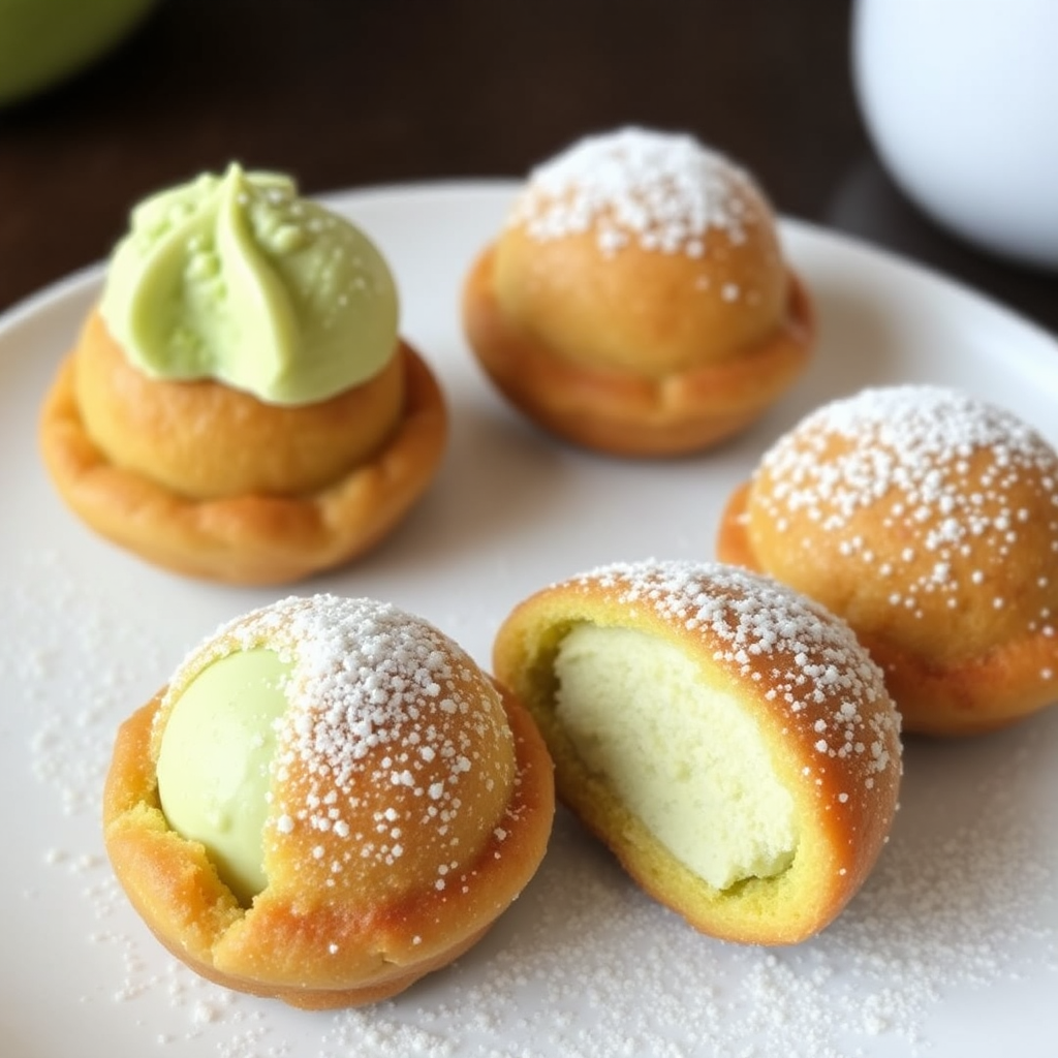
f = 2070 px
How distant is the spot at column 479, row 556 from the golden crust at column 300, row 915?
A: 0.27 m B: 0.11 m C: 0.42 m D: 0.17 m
B
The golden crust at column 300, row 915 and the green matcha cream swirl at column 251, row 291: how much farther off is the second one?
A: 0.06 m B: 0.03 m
A
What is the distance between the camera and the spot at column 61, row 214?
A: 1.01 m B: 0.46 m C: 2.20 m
B
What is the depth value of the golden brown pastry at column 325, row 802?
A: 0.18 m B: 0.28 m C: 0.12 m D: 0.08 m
B
